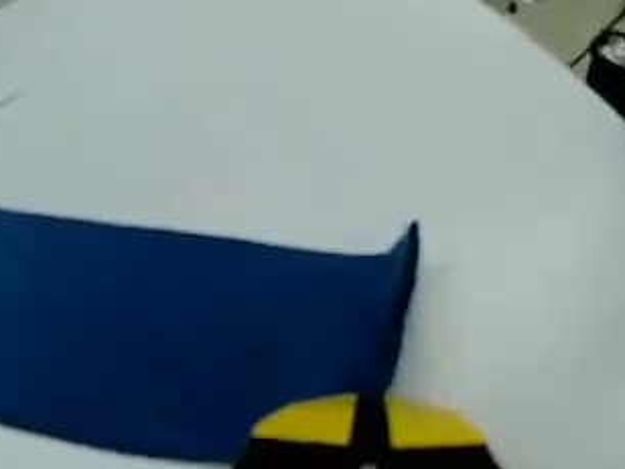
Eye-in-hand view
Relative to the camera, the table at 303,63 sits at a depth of 28.0 centimetres.
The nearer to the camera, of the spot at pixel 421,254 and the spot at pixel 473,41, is the spot at pixel 421,254.
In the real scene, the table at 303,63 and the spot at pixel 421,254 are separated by 17.2 centimetres, point to point.
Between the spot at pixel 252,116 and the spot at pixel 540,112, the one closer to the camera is the spot at pixel 540,112.
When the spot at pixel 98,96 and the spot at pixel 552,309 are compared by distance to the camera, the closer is the spot at pixel 552,309.
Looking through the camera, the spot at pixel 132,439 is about 14.4 centimetres away.
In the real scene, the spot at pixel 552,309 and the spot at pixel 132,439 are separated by 17.4 centimetres, point to point.
